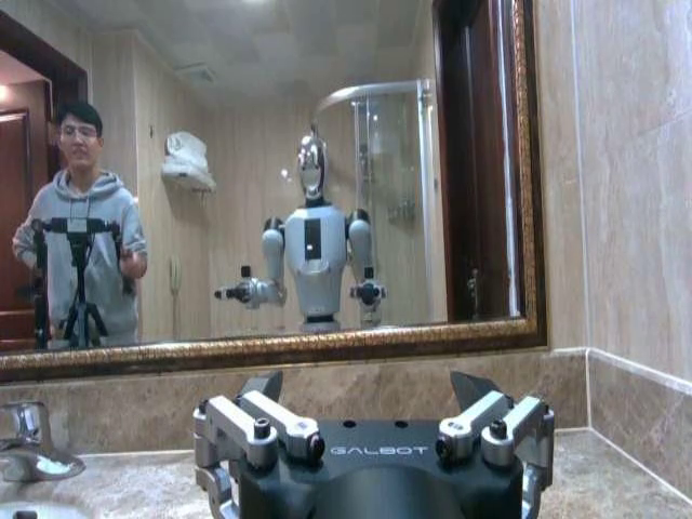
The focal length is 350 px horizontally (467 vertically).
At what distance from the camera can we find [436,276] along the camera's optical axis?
89.68 inches

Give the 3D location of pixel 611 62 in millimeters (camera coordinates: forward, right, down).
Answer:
(625, 470, -277)

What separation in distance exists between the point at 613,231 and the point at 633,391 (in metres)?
0.22

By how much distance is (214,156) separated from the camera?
320.9 cm

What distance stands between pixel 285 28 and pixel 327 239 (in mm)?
1527

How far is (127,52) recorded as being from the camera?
89.73 inches

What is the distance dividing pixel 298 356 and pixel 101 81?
237.9 centimetres

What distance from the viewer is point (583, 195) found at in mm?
721

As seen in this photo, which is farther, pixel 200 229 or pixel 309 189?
pixel 200 229

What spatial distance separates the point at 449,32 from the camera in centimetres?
185.6

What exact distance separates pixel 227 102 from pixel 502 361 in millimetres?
3093

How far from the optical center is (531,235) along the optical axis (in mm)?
729

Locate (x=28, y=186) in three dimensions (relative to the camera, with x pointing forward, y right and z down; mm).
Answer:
(2050, -1881, -361)

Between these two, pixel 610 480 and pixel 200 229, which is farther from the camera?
pixel 200 229

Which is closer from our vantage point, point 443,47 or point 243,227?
point 443,47

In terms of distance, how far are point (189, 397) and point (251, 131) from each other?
2.78m

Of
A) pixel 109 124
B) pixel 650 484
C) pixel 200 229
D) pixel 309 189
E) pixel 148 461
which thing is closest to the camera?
pixel 650 484

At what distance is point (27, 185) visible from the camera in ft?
6.79

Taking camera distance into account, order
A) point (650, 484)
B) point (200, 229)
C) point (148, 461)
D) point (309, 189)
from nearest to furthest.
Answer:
point (650, 484), point (148, 461), point (309, 189), point (200, 229)

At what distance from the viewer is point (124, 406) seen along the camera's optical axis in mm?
770

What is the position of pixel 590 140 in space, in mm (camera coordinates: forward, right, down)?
(691, 479, -191)

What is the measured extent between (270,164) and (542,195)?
2777mm

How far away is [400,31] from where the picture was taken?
2.56 meters
